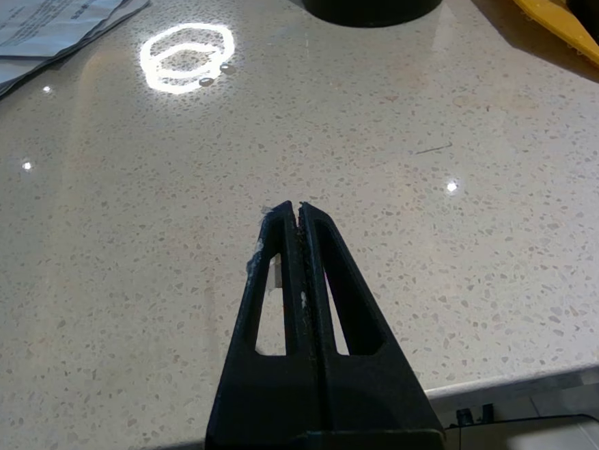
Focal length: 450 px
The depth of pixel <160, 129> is 12.9 inches.
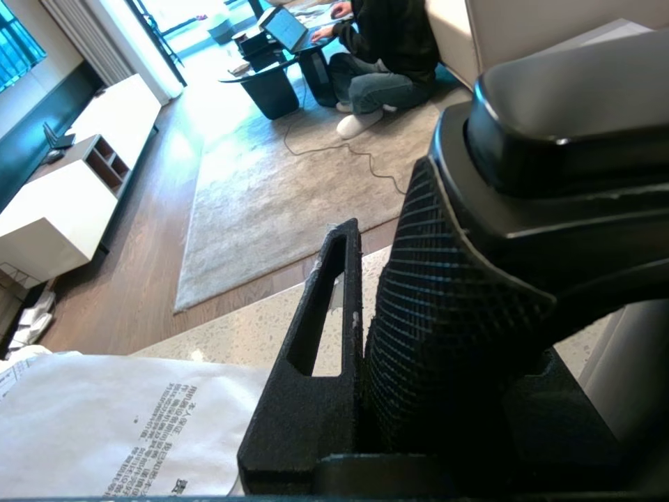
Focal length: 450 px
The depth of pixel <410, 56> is 85.6 inches.
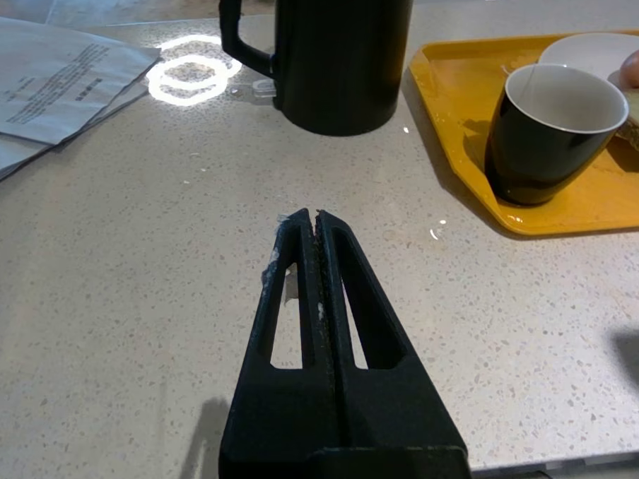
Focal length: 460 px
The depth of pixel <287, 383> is 3.2 inches.
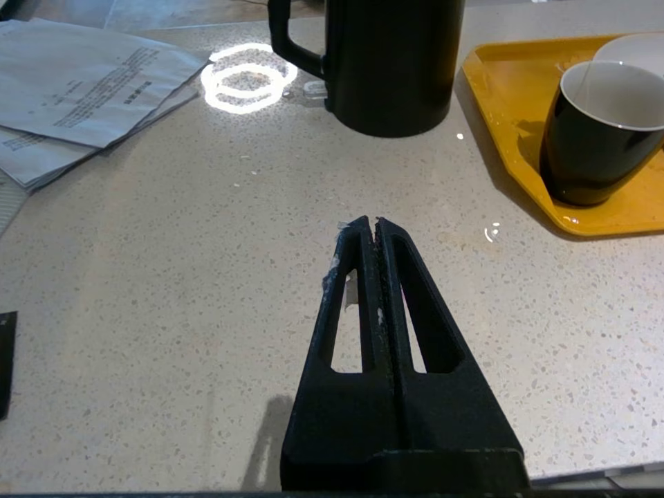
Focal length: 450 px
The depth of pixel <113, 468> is 11.2 inches.
